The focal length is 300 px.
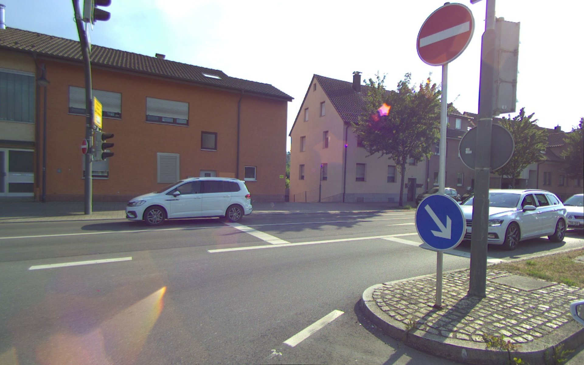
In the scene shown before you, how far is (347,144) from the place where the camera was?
23342 mm

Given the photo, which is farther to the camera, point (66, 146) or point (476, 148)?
point (66, 146)

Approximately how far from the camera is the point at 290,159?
1216 inches

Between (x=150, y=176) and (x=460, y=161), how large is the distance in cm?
1681

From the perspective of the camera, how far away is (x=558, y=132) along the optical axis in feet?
131

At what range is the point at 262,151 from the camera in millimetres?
20366

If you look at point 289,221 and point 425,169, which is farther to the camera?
point 425,169

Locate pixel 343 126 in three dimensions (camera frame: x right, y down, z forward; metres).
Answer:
(3.83, -4.30, 23.12)

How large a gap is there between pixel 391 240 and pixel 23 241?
9.05m

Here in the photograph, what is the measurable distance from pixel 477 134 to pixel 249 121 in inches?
683

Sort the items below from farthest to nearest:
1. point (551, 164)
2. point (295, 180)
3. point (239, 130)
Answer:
point (551, 164) → point (295, 180) → point (239, 130)

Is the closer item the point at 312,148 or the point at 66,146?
the point at 66,146

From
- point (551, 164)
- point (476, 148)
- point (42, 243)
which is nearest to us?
point (476, 148)

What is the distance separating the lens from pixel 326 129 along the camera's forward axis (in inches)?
991

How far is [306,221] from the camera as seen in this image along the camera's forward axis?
1194 cm

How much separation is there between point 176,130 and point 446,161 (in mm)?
24339

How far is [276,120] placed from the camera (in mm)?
20874

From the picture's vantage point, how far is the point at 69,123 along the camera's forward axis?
15.2 meters

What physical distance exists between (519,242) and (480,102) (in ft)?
21.2

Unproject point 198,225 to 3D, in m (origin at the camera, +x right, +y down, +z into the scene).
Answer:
(-3.32, 1.35, 10.40)

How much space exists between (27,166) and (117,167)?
150 inches

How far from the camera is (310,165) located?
2718 centimetres

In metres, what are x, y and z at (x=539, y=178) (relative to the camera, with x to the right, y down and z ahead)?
(29.74, -0.71, 36.30)
